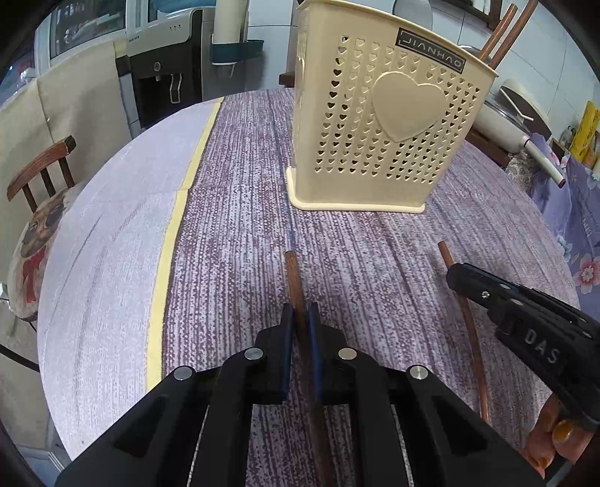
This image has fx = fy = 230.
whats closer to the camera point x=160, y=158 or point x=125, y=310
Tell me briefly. Point x=125, y=310.
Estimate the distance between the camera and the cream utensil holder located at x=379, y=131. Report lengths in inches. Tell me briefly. Around 5.1 inches.
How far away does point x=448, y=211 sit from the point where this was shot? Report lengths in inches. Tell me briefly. Estimated at 8.2 inches.
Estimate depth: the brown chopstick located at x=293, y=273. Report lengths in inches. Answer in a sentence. The brown chopstick located at x=293, y=273 sits about 5.7 inches away.
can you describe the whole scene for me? it's an indoor scene, seemingly a kitchen, with a table covered in a streaky purple-grey cloth that has a yellow stripe. a cream plastic container stands towards the back of the table, with thin brown sticks and black gripper parts in front of it. a wooden chair is on the left, and tiled walls and kitchen items are in the background.
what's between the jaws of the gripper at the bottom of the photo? a thin brown wooden stick that looks like a chopstick is between the jaws.
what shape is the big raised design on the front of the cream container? it's shaped like a heart.
